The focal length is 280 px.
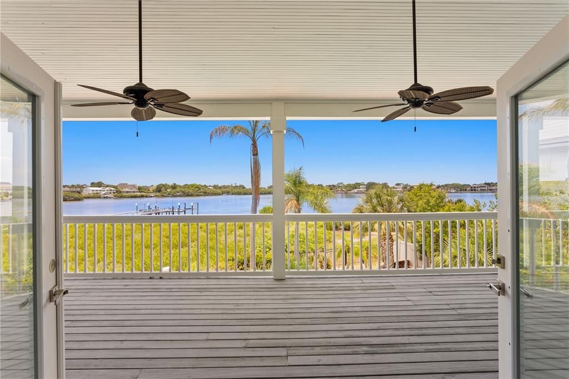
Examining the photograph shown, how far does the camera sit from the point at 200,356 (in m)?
2.16

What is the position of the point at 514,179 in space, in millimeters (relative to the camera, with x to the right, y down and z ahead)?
(1044, -47, 1256)

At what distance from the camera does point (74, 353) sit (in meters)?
2.23

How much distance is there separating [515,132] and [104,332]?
340 centimetres

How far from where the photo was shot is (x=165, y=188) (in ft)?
32.8

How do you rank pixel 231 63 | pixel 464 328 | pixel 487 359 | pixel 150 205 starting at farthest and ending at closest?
pixel 150 205
pixel 231 63
pixel 464 328
pixel 487 359

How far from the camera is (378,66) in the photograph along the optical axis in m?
3.18

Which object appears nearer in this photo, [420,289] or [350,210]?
[420,289]

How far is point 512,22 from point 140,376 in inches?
162

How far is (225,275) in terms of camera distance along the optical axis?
4148 millimetres

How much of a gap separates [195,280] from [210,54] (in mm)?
3015

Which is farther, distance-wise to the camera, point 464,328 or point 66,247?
point 66,247

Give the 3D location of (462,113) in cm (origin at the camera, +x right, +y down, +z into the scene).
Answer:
(261, -112, 406)

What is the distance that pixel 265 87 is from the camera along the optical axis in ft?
12.1

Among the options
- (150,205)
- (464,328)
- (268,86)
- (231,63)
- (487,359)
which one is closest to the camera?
(487,359)

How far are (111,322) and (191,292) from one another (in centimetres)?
95

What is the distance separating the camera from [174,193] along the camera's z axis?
9.59m

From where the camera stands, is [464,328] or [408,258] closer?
[464,328]

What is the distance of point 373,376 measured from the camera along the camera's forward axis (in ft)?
6.32

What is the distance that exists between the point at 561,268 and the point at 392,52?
2.55 meters

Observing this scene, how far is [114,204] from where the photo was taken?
918 cm

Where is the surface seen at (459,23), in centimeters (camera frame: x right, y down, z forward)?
(154, -146, 243)

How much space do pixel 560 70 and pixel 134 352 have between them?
305 centimetres
